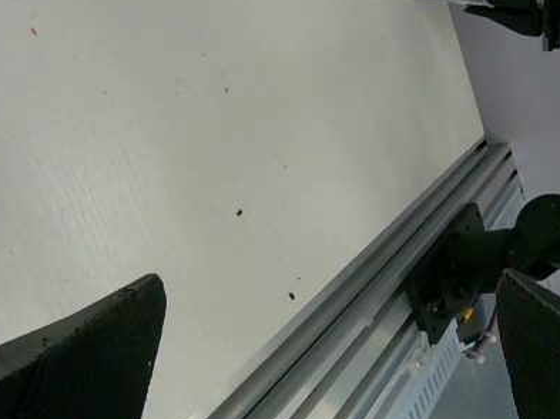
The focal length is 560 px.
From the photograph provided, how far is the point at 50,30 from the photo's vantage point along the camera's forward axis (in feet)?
0.907

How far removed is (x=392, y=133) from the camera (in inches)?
20.63

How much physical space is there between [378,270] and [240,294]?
16.5cm

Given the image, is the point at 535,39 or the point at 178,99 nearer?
the point at 178,99

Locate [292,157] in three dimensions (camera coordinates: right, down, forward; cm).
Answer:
(1.0, -3.7, 40.3)

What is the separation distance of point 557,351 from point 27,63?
252 mm

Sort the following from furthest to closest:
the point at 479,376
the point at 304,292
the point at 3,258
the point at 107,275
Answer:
1. the point at 479,376
2. the point at 304,292
3. the point at 107,275
4. the point at 3,258

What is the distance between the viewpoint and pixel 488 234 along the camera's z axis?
1.726 feet

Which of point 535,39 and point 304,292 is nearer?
point 304,292

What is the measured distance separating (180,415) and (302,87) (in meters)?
0.247

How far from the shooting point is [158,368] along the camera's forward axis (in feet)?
0.956

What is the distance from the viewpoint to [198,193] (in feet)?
1.083

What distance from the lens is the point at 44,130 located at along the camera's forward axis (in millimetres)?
267

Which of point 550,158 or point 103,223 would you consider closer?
point 103,223

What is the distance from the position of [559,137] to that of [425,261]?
1.219 ft

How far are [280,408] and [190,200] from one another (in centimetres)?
14.3

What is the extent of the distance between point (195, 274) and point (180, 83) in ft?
0.366

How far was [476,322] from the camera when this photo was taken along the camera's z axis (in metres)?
0.594

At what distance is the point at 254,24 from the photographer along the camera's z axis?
39.2 cm

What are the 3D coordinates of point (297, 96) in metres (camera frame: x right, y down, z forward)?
(0.013, -0.084, 0.418)

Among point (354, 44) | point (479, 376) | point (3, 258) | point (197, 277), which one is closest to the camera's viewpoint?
point (3, 258)

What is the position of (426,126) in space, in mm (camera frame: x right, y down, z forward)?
(157, -89, 585)

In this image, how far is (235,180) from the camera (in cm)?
35.6
